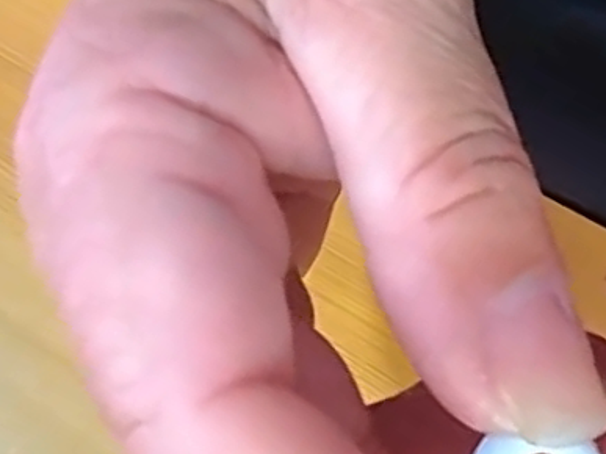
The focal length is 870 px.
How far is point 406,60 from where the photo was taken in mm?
99

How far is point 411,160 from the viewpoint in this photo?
9.5cm

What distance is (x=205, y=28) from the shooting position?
10.0 centimetres

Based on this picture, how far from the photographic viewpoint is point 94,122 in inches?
3.64

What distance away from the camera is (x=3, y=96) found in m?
0.23

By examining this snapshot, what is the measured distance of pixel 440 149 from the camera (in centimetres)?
9.5

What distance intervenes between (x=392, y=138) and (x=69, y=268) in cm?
3.7

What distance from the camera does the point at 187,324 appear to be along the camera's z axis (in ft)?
0.27

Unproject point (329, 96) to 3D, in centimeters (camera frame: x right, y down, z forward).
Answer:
(0.3, -1.6, 10.2)

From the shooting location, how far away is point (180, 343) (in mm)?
81

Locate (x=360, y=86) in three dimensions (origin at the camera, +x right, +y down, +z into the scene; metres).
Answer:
(0.007, -0.016, 0.099)

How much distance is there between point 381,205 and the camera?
96mm

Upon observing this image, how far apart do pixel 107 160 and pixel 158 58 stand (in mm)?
13

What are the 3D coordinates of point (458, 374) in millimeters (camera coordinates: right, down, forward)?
(16, 15, 90)

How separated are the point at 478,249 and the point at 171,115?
36 millimetres
